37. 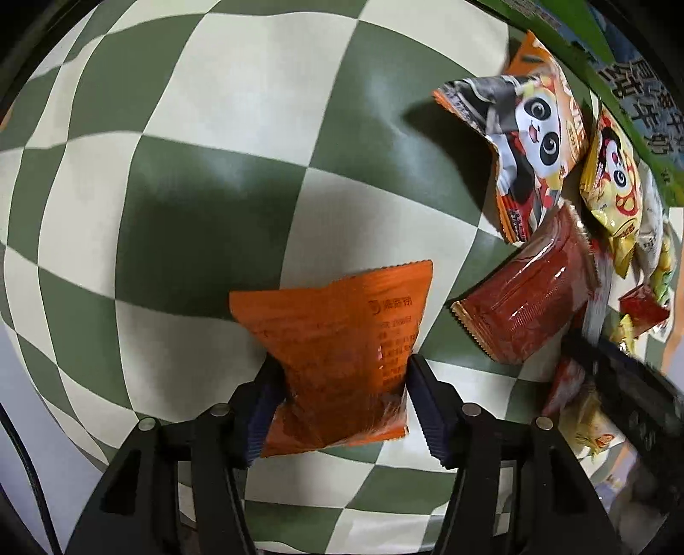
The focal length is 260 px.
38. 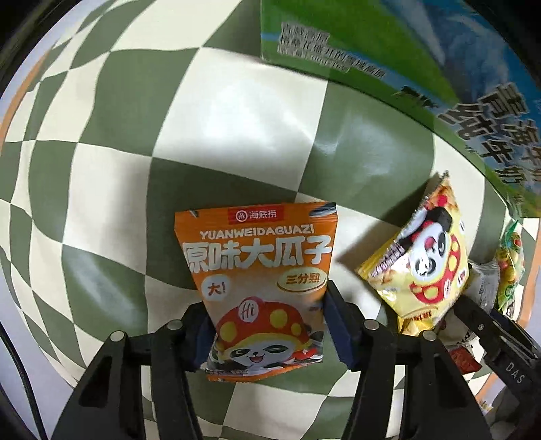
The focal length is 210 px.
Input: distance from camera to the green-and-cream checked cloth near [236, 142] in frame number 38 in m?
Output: Relative to the camera, the green-and-cream checked cloth near [236, 142] in frame number 38 sits at a depth of 0.102 meters.
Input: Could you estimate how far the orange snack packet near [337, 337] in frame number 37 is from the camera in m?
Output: The z-distance from the camera to the orange snack packet near [337, 337] in frame number 37 is 0.092 meters.
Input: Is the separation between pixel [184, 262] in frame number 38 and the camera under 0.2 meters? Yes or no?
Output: yes
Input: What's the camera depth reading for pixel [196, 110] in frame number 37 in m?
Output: Judging by eye, pixel [196, 110] in frame number 37 is 0.074 meters from the camera.
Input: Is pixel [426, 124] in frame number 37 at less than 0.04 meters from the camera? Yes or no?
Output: no
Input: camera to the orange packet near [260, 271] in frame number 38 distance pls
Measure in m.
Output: The orange packet near [260, 271] in frame number 38 has a depth from the camera of 0.091 meters.
